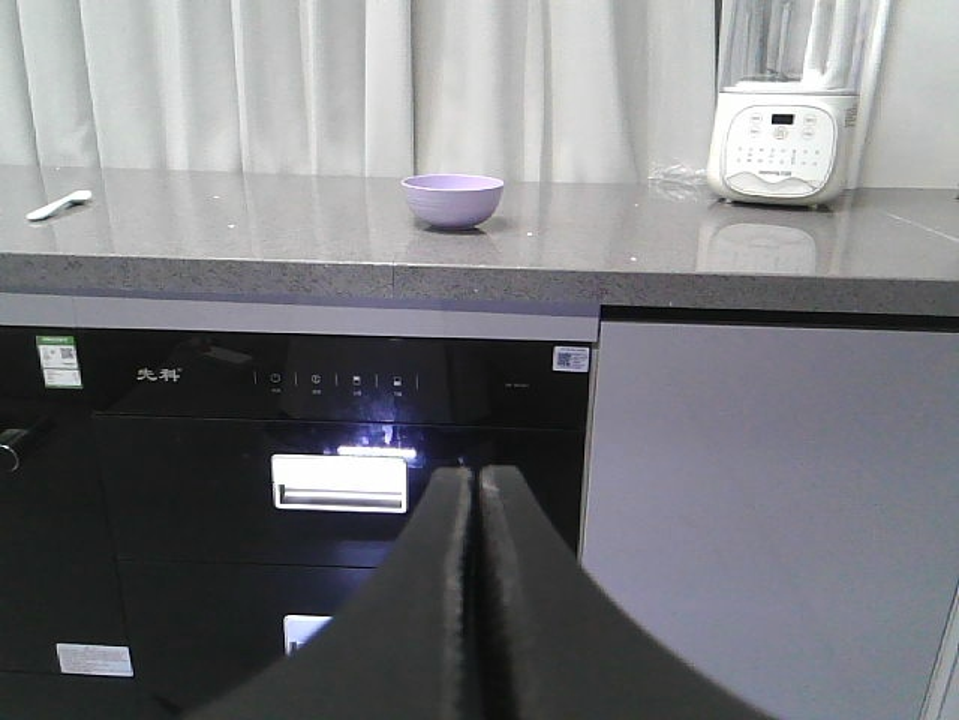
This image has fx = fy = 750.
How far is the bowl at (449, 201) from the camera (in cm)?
93.3
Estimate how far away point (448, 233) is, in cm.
92.9
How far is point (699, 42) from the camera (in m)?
1.301
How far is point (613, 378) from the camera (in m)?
0.838
